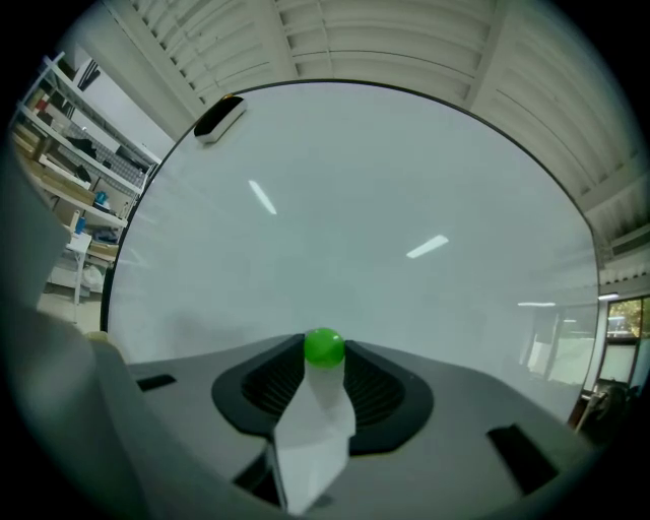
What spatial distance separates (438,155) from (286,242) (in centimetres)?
23.4

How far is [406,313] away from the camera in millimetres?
127

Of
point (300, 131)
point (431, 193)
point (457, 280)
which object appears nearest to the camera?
point (457, 280)

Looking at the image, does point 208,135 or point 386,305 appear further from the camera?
point 208,135

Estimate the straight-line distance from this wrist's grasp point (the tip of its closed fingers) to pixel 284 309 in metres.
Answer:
0.05

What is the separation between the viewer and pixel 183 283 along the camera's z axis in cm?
16.1

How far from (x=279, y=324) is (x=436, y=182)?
0.24 metres

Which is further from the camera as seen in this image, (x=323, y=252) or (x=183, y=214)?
(x=183, y=214)

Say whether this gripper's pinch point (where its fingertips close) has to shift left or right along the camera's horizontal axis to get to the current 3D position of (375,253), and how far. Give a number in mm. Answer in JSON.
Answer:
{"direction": "right", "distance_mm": 56}

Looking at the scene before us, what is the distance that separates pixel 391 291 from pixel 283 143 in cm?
24.2

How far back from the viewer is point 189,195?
0.648 ft

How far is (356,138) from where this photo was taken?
0.591 feet

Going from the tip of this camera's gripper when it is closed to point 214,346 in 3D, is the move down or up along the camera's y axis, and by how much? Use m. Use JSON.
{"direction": "down", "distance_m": 0.047}

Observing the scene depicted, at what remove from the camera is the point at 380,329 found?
0.415 feet

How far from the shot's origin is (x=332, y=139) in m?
0.18

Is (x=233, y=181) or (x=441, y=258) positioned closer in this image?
(x=441, y=258)

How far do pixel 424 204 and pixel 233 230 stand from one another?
0.22m

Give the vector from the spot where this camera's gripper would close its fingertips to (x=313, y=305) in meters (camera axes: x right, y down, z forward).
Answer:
(-0.003, -0.010, 0.032)

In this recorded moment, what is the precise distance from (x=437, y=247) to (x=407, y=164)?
0.11 meters

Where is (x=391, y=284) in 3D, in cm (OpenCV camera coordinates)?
(6.2, 2.5, 13.4)

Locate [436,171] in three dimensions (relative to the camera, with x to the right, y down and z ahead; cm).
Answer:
(14.4, -11.2, 15.6)

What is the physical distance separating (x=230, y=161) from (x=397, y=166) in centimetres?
24.7

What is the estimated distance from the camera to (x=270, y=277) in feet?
0.49

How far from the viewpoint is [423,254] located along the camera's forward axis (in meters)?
0.14

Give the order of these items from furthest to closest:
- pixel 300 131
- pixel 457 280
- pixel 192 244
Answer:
pixel 300 131 > pixel 192 244 > pixel 457 280

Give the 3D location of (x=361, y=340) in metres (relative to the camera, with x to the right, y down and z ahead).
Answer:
(0.033, 0.074, 0.126)

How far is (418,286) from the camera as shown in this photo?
13.1cm
